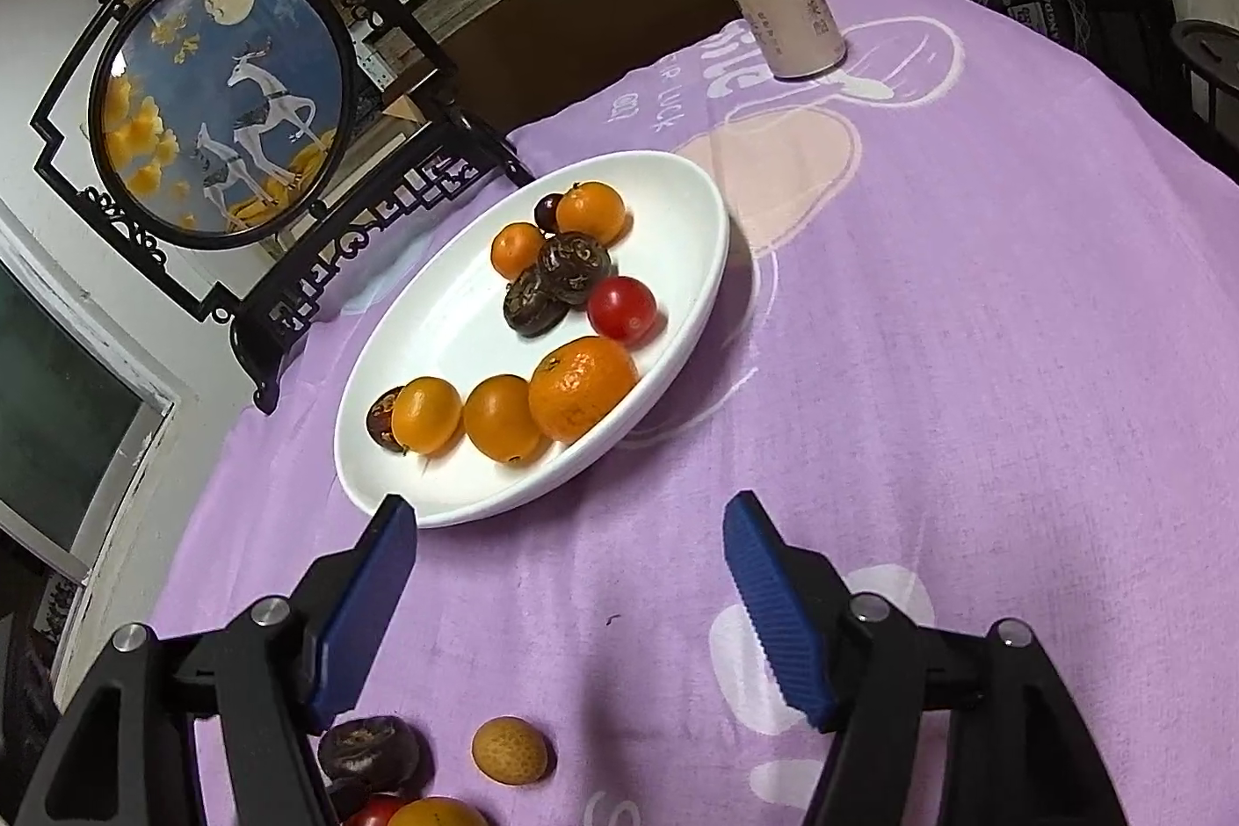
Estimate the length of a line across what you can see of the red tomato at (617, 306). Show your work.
True span ≈ 3.1 cm
Endpoints: (591, 293), (654, 324)
Apparent span = √((654 − 591)² + (324 − 293)²) = 70 px
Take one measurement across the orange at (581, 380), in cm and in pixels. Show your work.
True span ≈ 4.4 cm
Endpoints: (536, 421), (621, 345)
Apparent span = √((621 − 536)² + (421 − 345)²) = 114 px
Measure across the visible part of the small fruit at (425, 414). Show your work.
True span ≈ 3.9 cm
Endpoints: (414, 450), (438, 378)
Apparent span = √((438 − 414)² + (450 − 378)²) = 76 px
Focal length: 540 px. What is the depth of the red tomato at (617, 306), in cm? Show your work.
Distance = focal length × true span ÷ apparent span = 540 × 3.1 ÷ 70 = 23.9 cm
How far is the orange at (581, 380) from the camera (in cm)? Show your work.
Distance = focal length × true span ÷ apparent span = 540 × 4.4 ÷ 114 = 20.8 cm
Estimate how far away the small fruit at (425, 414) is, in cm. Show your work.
Distance = focal length × true span ÷ apparent span = 540 × 3.9 ÷ 76 = 27.7 cm
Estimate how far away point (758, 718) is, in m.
0.123
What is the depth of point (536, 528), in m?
0.219
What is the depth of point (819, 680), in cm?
6.4
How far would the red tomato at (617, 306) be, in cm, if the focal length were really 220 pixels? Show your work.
Distance = focal length × true span ÷ apparent span = 220 × 3.1 ÷ 70 = 9.7 cm
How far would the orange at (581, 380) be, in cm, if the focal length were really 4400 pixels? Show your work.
Distance = focal length × true span ÷ apparent span = 4400 × 4.4 ÷ 114 = 169.8 cm
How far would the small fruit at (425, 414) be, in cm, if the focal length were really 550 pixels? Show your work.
Distance = focal length × true span ÷ apparent span = 550 × 3.9 ÷ 76 = 28.2 cm
